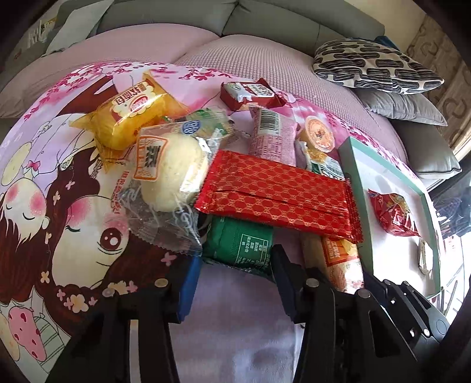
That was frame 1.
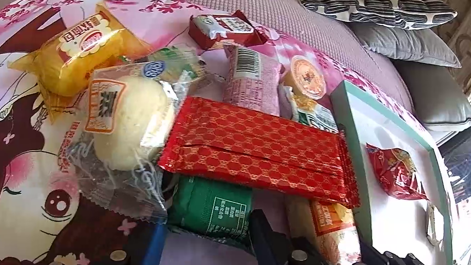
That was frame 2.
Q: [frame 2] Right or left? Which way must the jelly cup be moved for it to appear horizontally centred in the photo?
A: Left.
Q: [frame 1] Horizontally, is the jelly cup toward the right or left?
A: Right.
